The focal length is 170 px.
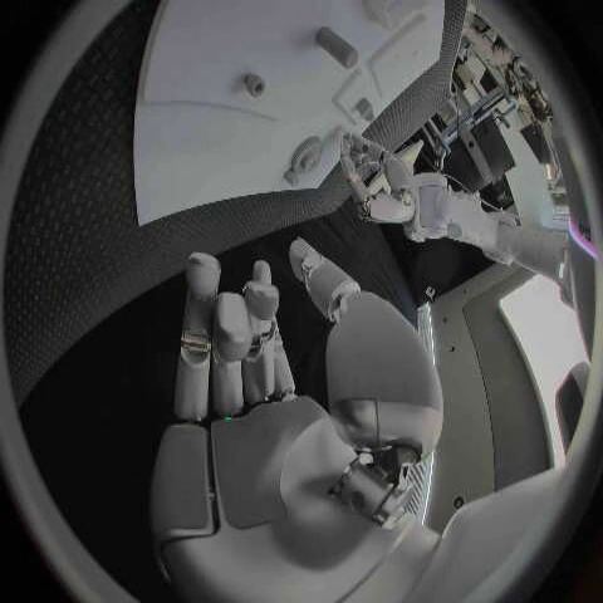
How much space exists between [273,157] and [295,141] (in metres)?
0.039

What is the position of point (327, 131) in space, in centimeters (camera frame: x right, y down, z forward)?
(5.0, -22.1, 21.9)

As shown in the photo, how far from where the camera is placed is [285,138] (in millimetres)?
185

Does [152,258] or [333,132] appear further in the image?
[333,132]

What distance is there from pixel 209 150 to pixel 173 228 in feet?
0.339

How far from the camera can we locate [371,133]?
30.7 centimetres

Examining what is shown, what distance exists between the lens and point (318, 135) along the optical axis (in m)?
0.217

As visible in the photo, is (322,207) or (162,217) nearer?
(162,217)

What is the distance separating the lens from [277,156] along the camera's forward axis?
20.6 cm

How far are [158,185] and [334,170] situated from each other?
39.5 centimetres

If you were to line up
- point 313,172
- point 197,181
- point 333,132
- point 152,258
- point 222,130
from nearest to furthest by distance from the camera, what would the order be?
point 222,130, point 197,181, point 152,258, point 333,132, point 313,172

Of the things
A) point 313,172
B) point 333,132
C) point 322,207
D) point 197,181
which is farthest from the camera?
point 322,207

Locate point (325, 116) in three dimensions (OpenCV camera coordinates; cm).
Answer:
(4.2, -21.3, 18.5)

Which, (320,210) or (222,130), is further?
(320,210)

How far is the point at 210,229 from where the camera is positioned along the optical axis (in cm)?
24.7

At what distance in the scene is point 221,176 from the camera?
0.556 ft

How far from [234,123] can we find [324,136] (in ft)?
0.568

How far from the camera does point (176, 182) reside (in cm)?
12.8

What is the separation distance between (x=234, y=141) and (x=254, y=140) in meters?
0.027

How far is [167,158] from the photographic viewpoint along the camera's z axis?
0.329 feet

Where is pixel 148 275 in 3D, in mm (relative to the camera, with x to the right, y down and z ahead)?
(-232, -30, 201)

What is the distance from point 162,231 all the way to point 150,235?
18 millimetres

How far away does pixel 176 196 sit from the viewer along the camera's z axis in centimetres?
14.2
